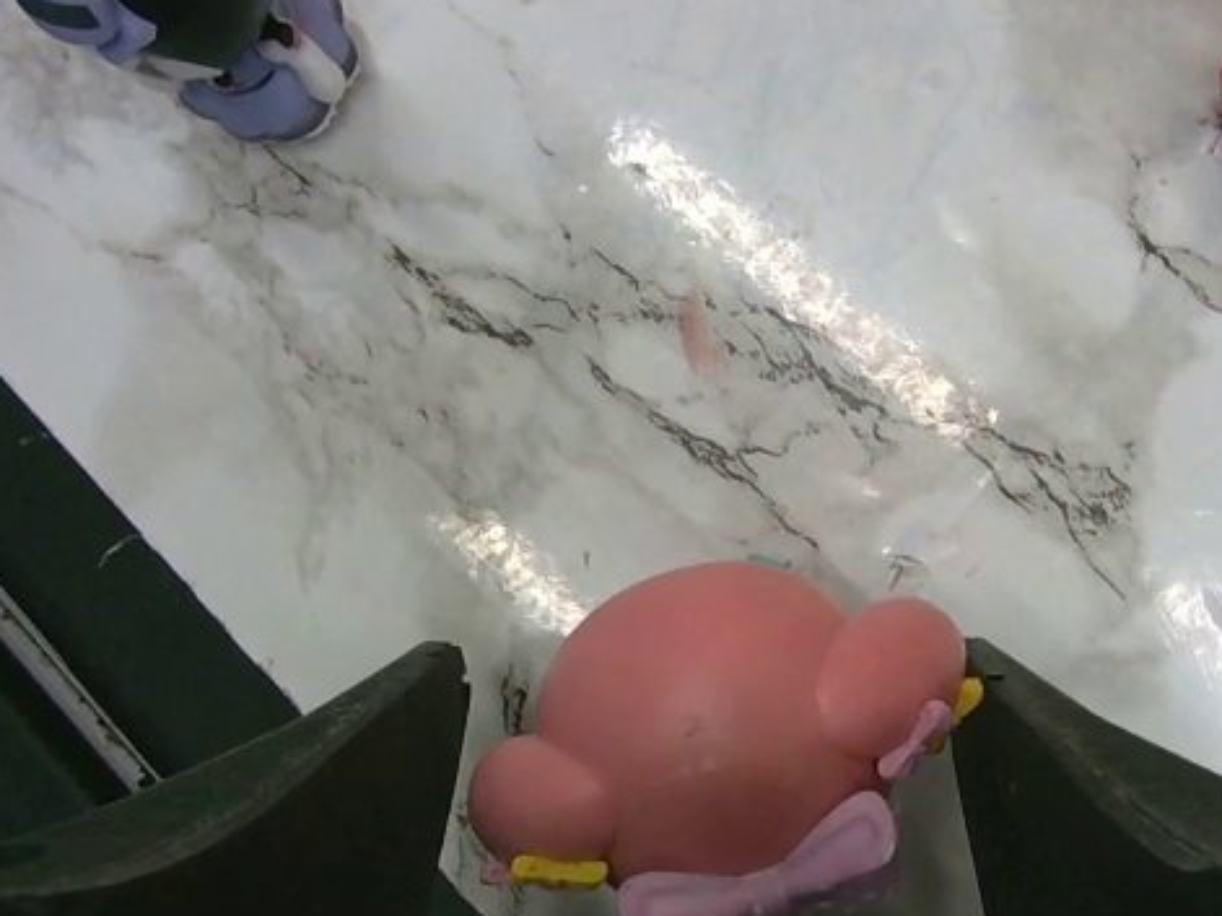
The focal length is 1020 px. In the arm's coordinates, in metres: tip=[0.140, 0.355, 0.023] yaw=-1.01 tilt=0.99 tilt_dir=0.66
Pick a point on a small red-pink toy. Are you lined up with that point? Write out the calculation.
Small red-pink toy: at (732, 722)
Spot straight below the gripper: (702, 669)
Offset right in the image ≈ 0.012 m
Offset up in the image ≈ -0.004 m
Image right, in the arm's axes = (cos(yaw), sin(yaw)) = (cos(-1.01), sin(-1.01)) = (0.532, -0.847)
Image up, in the arm's axes = (-sin(yaw), cos(yaw)) = (0.847, 0.532)
Move = offset right × image right + offset up × image up = 0.012 × (0.532, -0.847) + (-0.004) × (0.847, 0.532) = (0.003, -0.012) m
New position = tip + move = (0.140, 0.355) + (0.003, -0.012) = (0.143, 0.343) m
Length of the move = √(0.003² + (-0.012)²) = 0.012 m
Lined up (within 0.02 m)? 0.012 < 0.02, so yes
